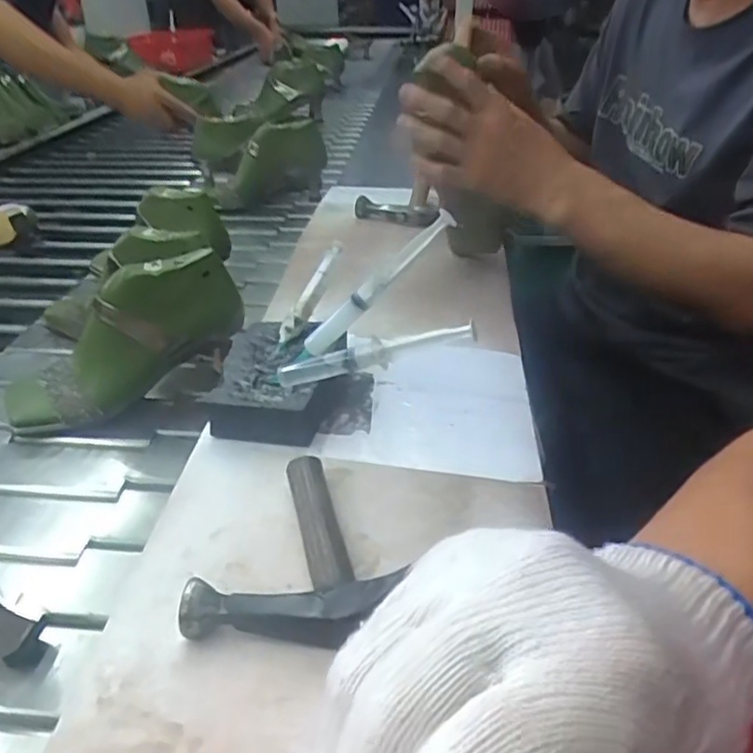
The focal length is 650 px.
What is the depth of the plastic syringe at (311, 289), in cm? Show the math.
Edge pixels: (340, 245), (279, 343)
Real size: about 9.8 cm
Size in the image = sqrt((340 - 279)^2 + (343 - 245)^2) = 115 px
Distance from the camera = focal length * real size / size in the image = 650 * 9.8 / 115 = 55.4 cm
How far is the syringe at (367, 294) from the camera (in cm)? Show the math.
Edge pixels: (299, 361), (449, 214)
Real size: about 15.3 cm
Size in the image = sqrt((449 - 299)^2 + (361 - 214)^2) = 210 px
Distance from the camera = focal length * real size / size in the image = 650 * 15.3 / 210 = 47.4 cm
